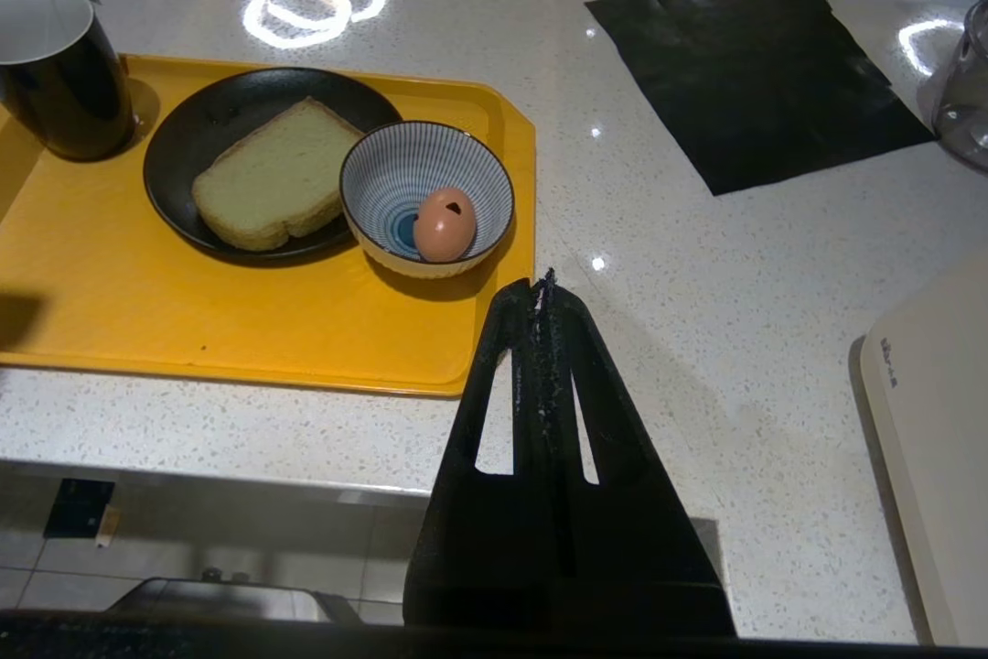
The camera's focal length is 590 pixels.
Getting the blue-and-white striped bowl at column 416, row 156 to the tray at column 59, row 282 means moving it which way on screen, right or left? -> left
Which side of the image would the tray at column 59, row 282 move toward on its way to the egg, the left or the right? -> right
Does the egg have a width smaller than 8 centimetres? True or false? -> true
Toward the tray at column 59, row 282 in the image: is the blue-and-white striped bowl at column 416, row 156 moved up or down? -> down
